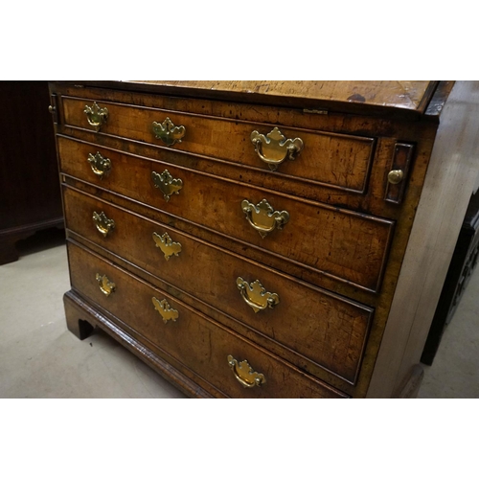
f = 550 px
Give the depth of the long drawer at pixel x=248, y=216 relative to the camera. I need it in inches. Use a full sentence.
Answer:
Relative to the camera, the long drawer at pixel x=248, y=216 sits at a depth of 44.5 inches.
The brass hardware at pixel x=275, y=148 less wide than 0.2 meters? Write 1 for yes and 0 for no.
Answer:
1
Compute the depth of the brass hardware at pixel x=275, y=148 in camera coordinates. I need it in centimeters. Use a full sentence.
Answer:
The camera is separated from the brass hardware at pixel x=275, y=148 by 105.0 centimeters.
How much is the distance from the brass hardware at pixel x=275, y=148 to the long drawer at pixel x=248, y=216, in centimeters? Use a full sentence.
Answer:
distance from the brass hardware at pixel x=275, y=148 to the long drawer at pixel x=248, y=216 is roughly 15.8 centimeters
